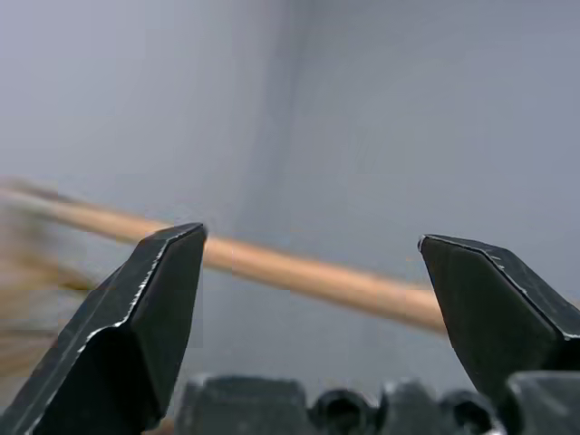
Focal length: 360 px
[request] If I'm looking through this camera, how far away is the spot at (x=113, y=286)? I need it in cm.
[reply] The depth is 6.5 cm.
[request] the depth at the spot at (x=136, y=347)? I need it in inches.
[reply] It's roughly 2.3 in from the lens.
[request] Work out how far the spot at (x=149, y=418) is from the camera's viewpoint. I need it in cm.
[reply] Close to 6.7 cm.
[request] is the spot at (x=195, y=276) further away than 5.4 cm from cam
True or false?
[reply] true
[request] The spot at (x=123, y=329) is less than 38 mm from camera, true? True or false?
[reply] false
